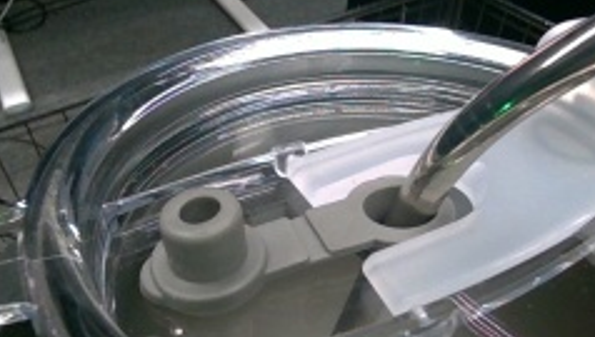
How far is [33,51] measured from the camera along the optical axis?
5.752 feet

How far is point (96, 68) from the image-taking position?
1.689 m

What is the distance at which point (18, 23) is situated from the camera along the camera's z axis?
1.856m

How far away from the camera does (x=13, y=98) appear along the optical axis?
152.6cm

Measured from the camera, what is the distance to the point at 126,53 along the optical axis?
1.755 meters

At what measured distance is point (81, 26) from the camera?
6.146ft

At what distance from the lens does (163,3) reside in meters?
2.001
